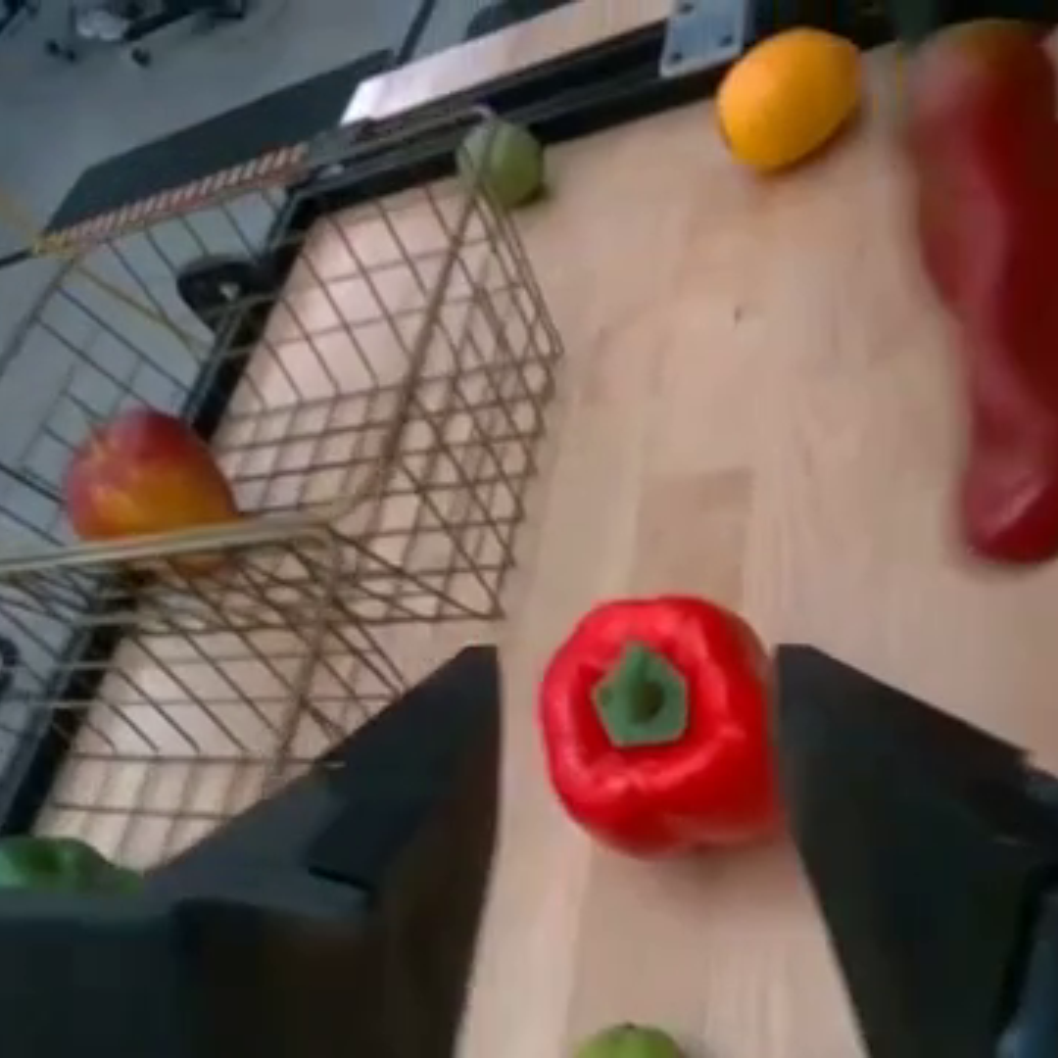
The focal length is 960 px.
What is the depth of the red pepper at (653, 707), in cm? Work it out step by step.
Real size ≈ 7.2 cm
Endpoints: (644, 601), (666, 850)
Size in pixels = √((666 - 644)² + (850 - 601)²) = 250 px
Depth = focal length × real size / size in pixels = 960 × 7.2 / 250 = 27.6 cm
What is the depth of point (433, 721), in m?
0.084
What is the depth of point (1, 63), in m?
5.189
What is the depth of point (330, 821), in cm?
6.6
